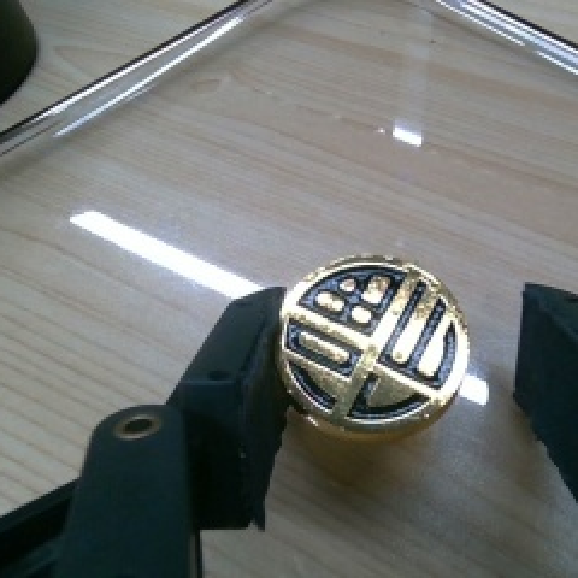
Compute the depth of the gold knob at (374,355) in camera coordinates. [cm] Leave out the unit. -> 8.1
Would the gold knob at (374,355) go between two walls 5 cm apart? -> Yes.
